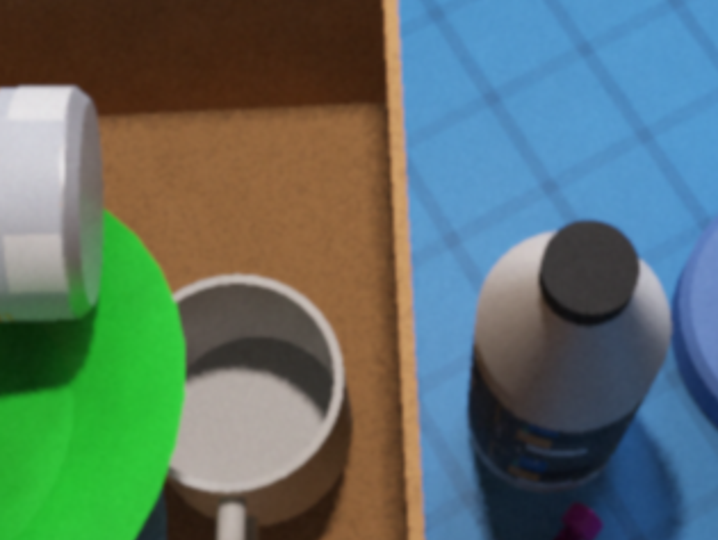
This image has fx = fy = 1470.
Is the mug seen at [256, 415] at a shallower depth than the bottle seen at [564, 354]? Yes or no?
no
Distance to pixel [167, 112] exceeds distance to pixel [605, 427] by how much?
roughly 0.166 m
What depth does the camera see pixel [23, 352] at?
roughly 0.508 m
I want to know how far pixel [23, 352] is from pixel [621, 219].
roughly 0.273 m
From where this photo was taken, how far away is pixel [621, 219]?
roughly 0.646 m
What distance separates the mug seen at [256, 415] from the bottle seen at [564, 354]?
roughly 0.192 m
